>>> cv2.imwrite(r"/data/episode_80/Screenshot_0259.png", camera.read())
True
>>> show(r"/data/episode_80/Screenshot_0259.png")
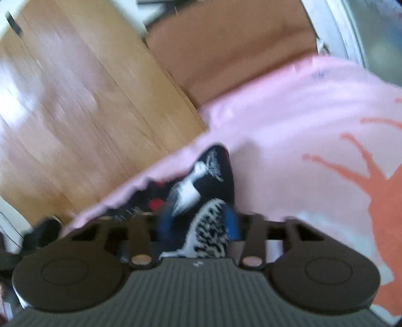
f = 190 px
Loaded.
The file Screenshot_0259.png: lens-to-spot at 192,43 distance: 275 mm
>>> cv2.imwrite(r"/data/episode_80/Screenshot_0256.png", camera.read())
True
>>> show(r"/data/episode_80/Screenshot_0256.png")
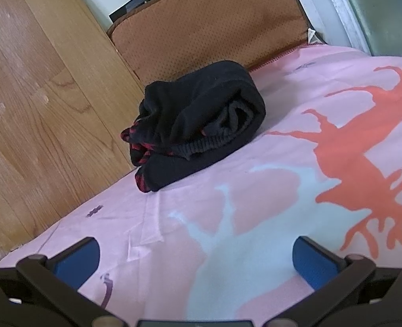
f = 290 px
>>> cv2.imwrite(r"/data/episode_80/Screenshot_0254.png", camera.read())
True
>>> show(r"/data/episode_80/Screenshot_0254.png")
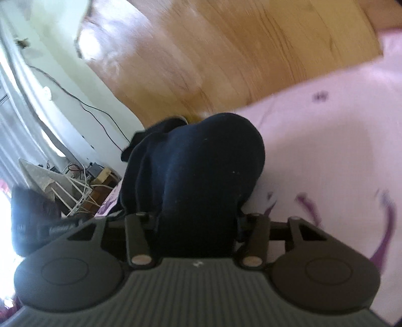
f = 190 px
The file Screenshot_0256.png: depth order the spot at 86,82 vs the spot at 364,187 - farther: The spot at 86,82
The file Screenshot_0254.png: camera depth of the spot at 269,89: 365 mm
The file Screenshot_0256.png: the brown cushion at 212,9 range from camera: 548 mm
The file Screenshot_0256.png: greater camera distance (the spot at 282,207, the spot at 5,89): The spot at 5,89
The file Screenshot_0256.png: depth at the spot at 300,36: 624 mm
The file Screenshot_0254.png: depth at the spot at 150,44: 388 mm
